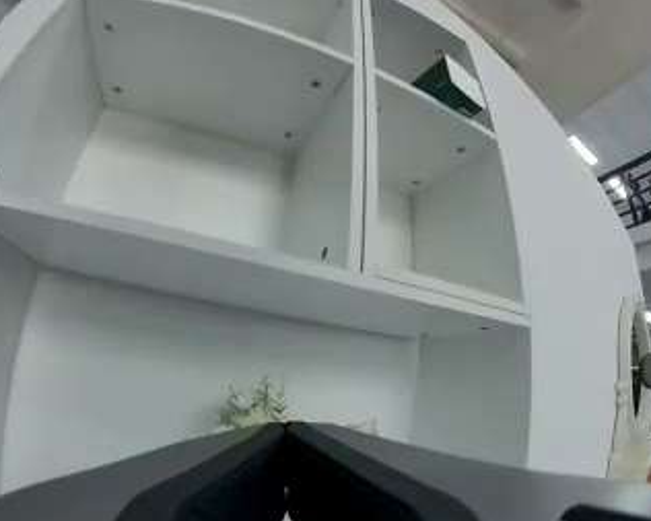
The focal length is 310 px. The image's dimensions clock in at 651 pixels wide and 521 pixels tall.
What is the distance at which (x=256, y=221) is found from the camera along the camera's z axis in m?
0.530

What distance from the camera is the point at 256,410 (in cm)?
34.1

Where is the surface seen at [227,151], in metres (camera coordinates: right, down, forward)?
(-0.177, -0.205, 0.543)

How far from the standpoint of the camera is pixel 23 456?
0.270 m

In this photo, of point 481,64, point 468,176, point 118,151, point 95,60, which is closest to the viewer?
point 95,60

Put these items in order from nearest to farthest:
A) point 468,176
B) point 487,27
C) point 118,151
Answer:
point 118,151
point 468,176
point 487,27

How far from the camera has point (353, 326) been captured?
1.749ft

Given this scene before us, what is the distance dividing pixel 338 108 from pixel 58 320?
0.510m

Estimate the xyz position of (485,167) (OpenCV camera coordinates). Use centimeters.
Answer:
(28.4, -16.4, 52.4)

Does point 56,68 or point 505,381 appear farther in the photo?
point 505,381

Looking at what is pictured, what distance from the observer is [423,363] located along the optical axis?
0.578 metres

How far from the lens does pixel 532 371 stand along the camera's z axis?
382mm

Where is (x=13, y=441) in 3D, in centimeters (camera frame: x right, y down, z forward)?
(-43.7, 25.9, 27.0)

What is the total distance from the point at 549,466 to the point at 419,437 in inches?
22.06

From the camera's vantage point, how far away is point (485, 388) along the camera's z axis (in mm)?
441

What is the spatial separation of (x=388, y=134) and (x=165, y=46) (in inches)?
15.02

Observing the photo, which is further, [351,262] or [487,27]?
[487,27]

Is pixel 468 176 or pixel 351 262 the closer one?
pixel 351 262

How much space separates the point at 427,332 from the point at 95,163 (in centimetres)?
63.1

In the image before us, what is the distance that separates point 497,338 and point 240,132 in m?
0.557

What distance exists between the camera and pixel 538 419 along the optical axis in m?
0.715

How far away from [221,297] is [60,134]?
0.341m

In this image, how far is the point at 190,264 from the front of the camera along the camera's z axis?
0.930 ft
